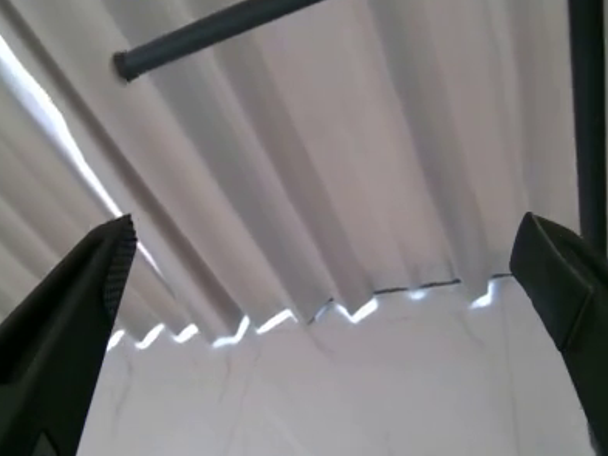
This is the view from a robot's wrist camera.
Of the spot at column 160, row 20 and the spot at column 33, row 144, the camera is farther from the spot at column 33, row 144.
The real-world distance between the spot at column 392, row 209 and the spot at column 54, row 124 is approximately 3 ft.
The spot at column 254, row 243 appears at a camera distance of 5 ft.
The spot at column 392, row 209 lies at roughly 4 ft from the camera.
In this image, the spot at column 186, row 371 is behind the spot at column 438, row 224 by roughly 1 ft.
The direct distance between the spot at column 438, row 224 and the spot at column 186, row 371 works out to 3 ft.
